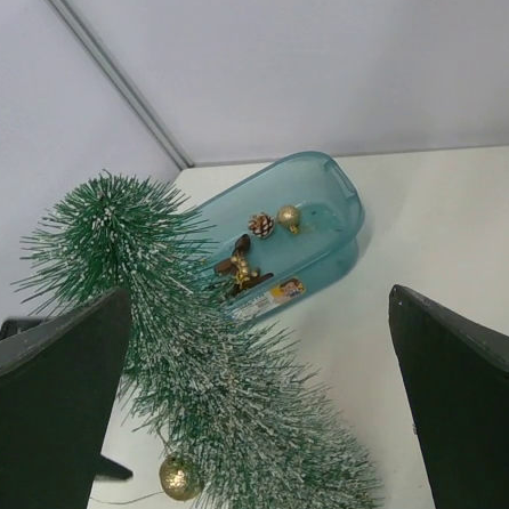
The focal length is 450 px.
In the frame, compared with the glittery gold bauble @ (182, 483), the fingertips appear higher.
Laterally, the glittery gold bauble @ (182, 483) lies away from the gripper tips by 0.061 meters left.
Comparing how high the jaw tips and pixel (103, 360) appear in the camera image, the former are higher.
